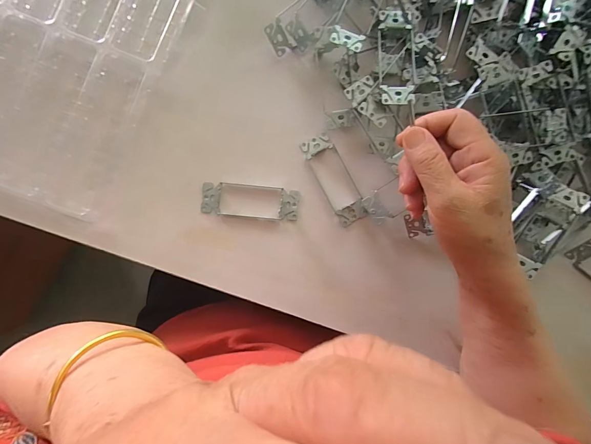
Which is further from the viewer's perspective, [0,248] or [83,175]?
[0,248]

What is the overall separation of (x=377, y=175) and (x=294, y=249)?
0.124m

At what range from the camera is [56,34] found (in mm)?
323

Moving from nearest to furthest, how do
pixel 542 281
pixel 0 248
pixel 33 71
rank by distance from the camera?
pixel 33 71, pixel 542 281, pixel 0 248

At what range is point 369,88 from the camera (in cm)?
33.0

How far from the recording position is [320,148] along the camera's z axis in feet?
1.151

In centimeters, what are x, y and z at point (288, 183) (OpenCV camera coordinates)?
(-0.8, -4.3, 34.7)

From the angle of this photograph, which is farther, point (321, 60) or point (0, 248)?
point (0, 248)

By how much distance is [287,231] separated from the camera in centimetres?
34.7

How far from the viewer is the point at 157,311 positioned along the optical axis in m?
0.428

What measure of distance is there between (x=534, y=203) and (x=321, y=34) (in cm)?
29.1

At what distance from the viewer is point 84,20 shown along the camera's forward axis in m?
0.337

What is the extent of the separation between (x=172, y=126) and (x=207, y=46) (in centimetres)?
9.9

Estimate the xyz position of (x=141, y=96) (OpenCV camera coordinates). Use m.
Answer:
(-0.166, -0.135, 0.335)

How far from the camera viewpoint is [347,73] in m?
0.342

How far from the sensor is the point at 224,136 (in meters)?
0.353

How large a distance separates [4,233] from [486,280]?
1033 millimetres

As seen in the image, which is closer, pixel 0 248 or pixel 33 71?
pixel 33 71

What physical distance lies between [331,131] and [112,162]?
0.792 ft

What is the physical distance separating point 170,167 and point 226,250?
10.9 cm

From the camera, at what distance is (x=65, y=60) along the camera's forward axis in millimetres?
334

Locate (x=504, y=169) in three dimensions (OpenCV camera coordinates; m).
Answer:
(0.157, -0.039, 0.233)

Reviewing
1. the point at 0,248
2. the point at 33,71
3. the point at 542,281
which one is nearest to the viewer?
the point at 33,71
